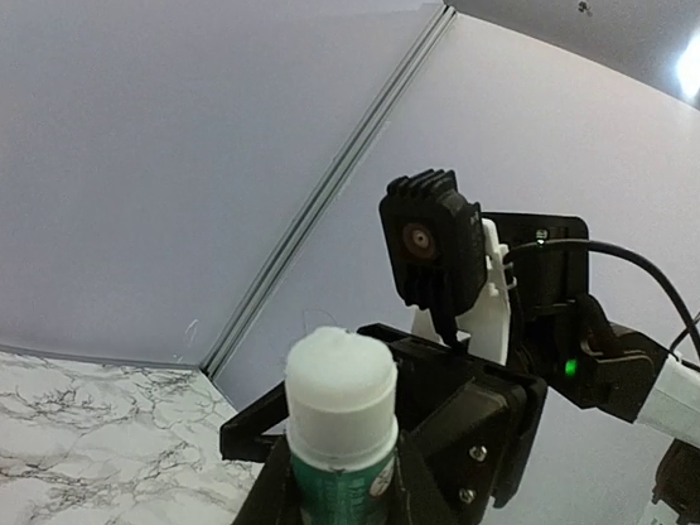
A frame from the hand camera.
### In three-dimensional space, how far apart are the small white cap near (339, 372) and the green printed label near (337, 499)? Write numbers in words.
one inch

